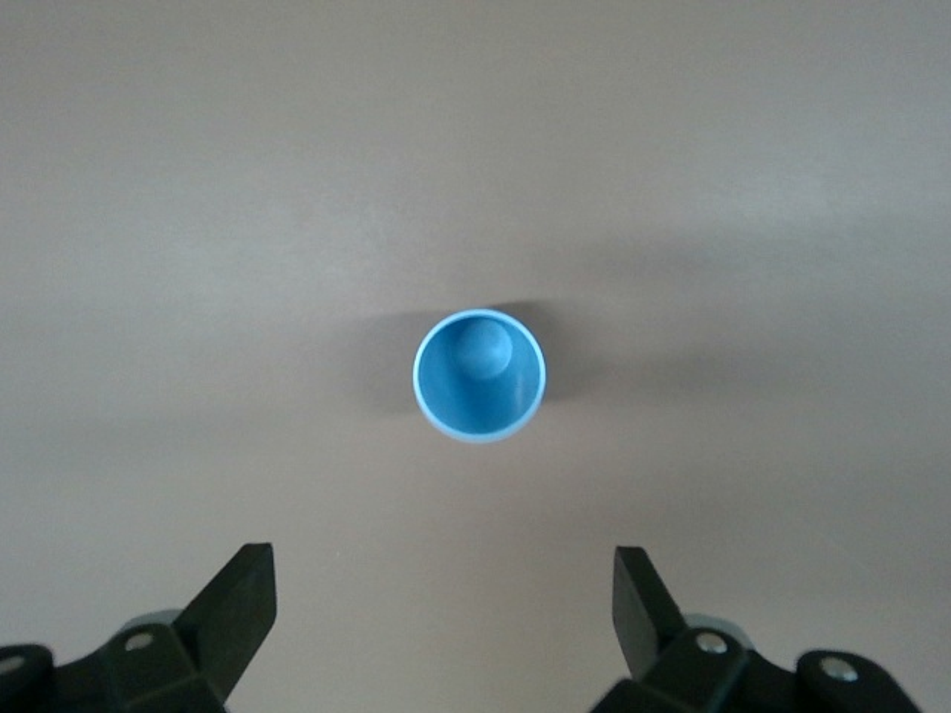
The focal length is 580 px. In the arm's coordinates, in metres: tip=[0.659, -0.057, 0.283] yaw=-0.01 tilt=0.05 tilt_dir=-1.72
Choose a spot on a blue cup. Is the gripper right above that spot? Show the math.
Blue cup: pixel (480, 363)
Spot straight below the gripper: (464, 428)
Gap right in the image ≈ 0.009 m
Gap up in the image ≈ 0.023 m
Image right, in the arm's axes = (cos(yaw), sin(yaw)) = (cos(-0.01), sin(-0.01)) = (1.000, -0.010)
Image up, in the arm's axes = (-sin(yaw), cos(yaw)) = (0.010, 1.000)
Move = gap right × image right + gap up × image up = 0.009 × (1.000, -0.010) + 0.023 × (0.010, 1.000) = (0.009, 0.023) m
New position = tip + move = (0.659, -0.057) + (0.009, 0.023) = (0.668, -0.034) m
Length of the move = √(0.009² + 0.023²) = 0.025 m
Lined up (within 0.02 m)? 0.025 ≥ 0.02, so no
